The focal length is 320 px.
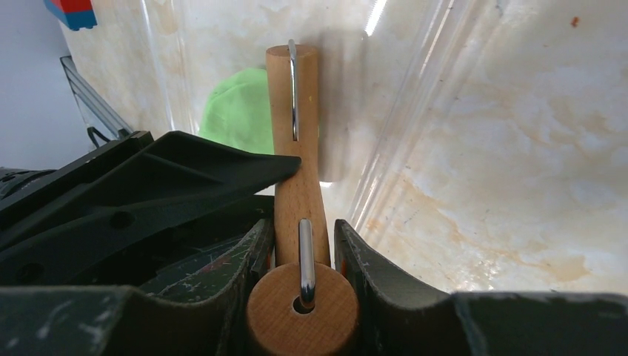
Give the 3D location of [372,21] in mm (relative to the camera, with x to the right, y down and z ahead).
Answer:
(29, -81, 162)

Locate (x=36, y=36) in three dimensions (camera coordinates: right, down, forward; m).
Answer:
(-0.479, -0.247, 0.547)

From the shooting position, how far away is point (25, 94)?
0.588 m

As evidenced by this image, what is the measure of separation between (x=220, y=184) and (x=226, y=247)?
31mm

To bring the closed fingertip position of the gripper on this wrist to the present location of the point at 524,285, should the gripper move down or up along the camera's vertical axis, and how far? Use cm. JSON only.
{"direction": "down", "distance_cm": 3.8}

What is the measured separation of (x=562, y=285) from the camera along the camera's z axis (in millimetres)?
161

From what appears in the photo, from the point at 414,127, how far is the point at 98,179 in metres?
0.157

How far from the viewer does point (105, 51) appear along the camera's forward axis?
0.433 metres

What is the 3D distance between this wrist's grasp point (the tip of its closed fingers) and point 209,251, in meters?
0.050

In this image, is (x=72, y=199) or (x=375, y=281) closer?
(x=375, y=281)

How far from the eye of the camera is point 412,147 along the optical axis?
182 millimetres

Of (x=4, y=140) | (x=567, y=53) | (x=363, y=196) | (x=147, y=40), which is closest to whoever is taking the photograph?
(x=567, y=53)

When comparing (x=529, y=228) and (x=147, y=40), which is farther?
(x=147, y=40)

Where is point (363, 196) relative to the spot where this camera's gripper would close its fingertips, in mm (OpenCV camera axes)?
(39, -9, 79)

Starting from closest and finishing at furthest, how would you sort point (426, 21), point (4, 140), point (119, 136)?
1. point (426, 21)
2. point (119, 136)
3. point (4, 140)

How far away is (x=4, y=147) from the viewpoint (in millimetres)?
616

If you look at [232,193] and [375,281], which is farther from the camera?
[232,193]

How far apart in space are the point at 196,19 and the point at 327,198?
0.592 ft

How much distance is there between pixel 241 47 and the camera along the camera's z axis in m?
0.239

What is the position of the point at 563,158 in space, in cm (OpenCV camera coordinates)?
(10.6, -0.9, 13.4)

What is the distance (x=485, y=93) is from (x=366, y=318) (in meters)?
0.142

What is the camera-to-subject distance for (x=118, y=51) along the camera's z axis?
1.317 ft

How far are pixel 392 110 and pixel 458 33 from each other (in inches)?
2.04

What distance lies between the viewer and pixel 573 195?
139 mm

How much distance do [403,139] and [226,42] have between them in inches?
6.29

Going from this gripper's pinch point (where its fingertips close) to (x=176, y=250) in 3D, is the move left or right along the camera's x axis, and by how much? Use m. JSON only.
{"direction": "left", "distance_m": 0.065}

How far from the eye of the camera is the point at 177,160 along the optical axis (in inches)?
6.56
